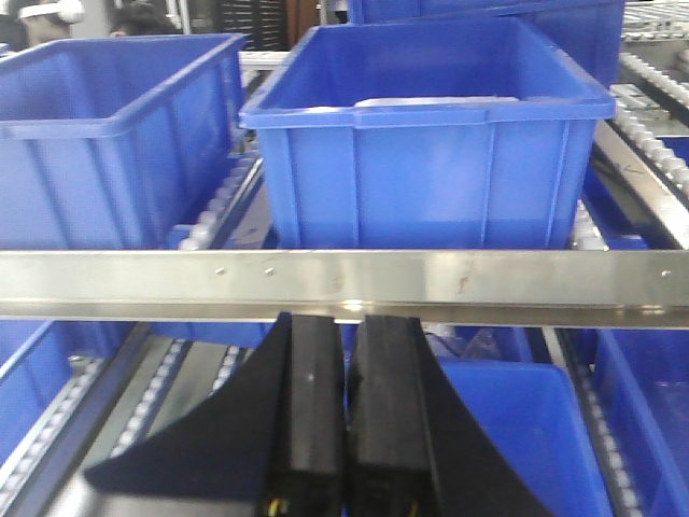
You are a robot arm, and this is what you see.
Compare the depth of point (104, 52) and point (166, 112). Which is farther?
point (104, 52)

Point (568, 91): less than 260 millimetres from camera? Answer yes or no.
no

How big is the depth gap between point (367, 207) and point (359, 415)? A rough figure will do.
500 millimetres

